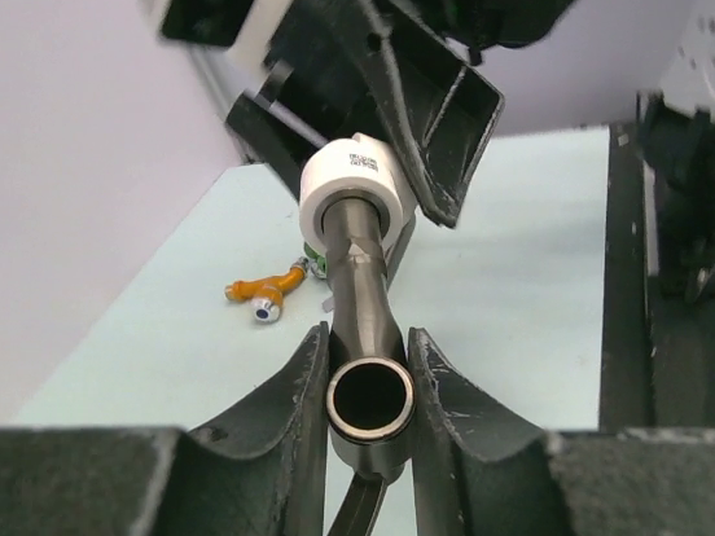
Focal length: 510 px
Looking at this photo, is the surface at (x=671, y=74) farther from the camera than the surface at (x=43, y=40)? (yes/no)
no
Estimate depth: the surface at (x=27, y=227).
It's 67.9 cm away.
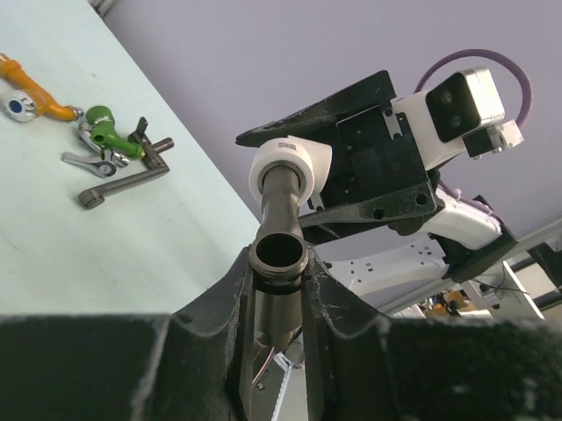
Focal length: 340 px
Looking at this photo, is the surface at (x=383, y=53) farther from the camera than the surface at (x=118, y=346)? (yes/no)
yes
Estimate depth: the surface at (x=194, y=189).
It's 68.1 cm away.
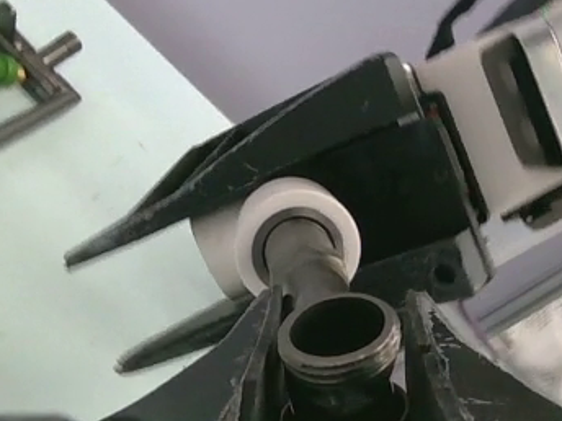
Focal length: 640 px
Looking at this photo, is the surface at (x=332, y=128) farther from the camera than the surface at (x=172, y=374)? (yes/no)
no
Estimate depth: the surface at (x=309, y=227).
It's 18.9 cm away.
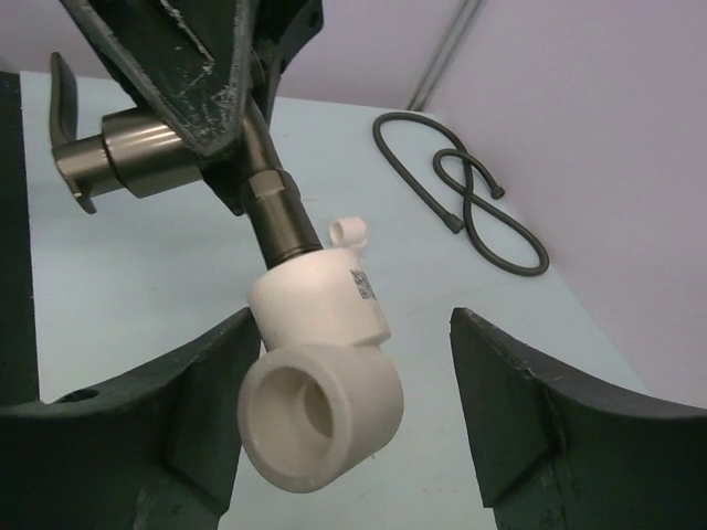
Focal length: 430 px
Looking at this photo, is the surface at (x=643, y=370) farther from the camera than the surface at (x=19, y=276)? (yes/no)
yes
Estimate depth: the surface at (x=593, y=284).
It's 65.6 cm away.
